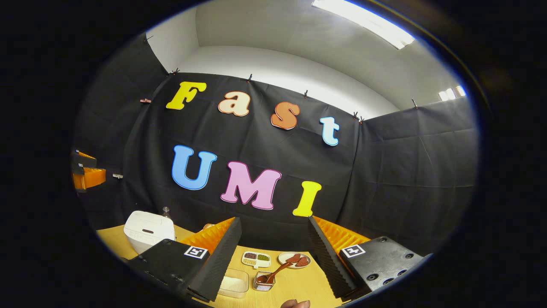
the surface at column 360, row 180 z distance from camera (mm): 954
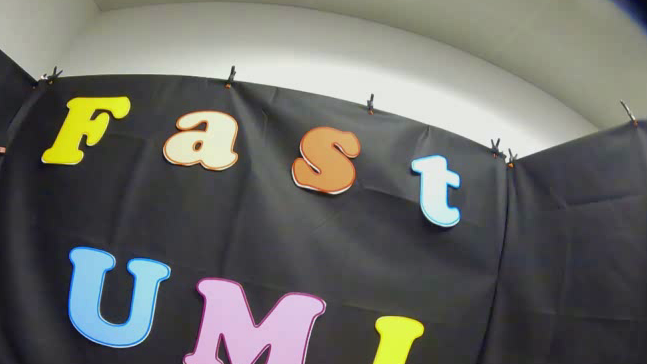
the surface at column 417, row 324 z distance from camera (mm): 863
